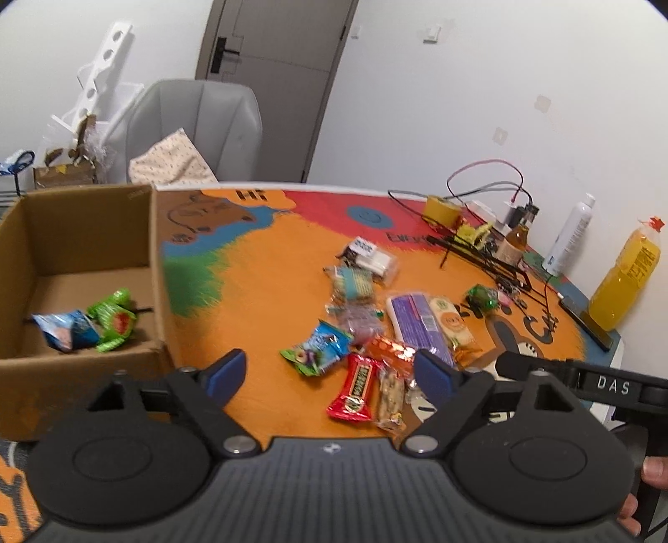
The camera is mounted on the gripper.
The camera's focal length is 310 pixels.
- From where this photo was taken, how far away is the pale nut bar near 391,397? (in millimeters) Format: JSON
- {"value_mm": 239}
- does the surface at 324,260 sit closer to the lens than the green packet near 115,324 does
Format: JSON
- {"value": false}
- How far are the small green snack near 480,296 and the teal packet near 353,284 from each other? (in millimeters) Format: JSON
- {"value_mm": 195}
